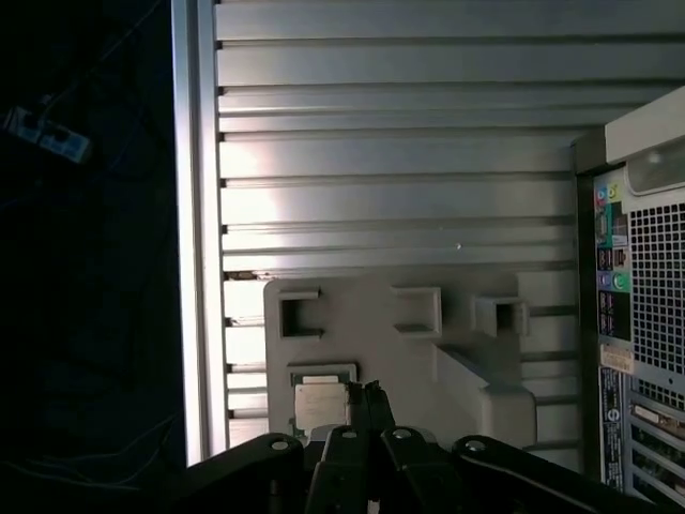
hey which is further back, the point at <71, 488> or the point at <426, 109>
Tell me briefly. It's the point at <71, 488>.
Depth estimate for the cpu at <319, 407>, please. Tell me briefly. 34.4 cm or so.
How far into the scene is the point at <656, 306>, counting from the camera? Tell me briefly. It's 28.9 cm away.
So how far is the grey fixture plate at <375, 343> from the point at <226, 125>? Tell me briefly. About 22.5 cm apart.
